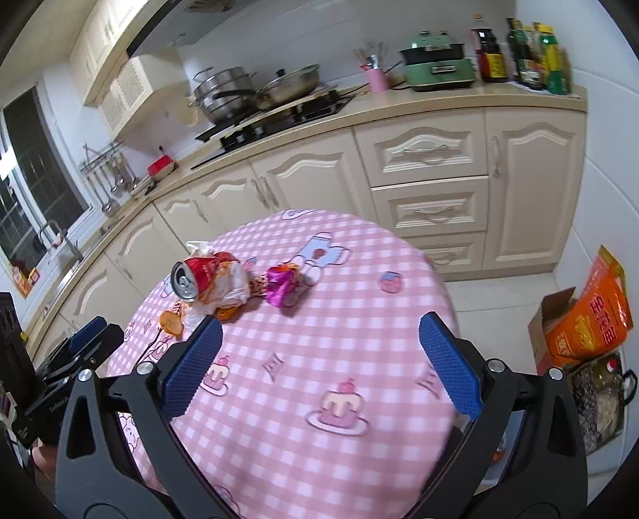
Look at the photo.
Operator: Which of the green cooker at (437, 66) or the crushed can at (192, 276) is the shorter distance from the camera?
Robot: the crushed can
Operator: Depth of pixel (253, 258) from the viewer? A rough figure will do. Don't use digits.
Robot: sixteen inches
Operator: Roughly how far is pixel (157, 344) from the green cooker at (437, 66) in the actual scene? A rough figure will do. Don't use digits.
Robot: thirty-eight inches
Operator: Which one is more distant from the lens: pixel (157, 344) or pixel (195, 123)?
Robot: pixel (195, 123)
Operator: depth from camera for pixel (499, 215)
A rough figure will do. Don't use digits.
Robot: twenty-seven inches
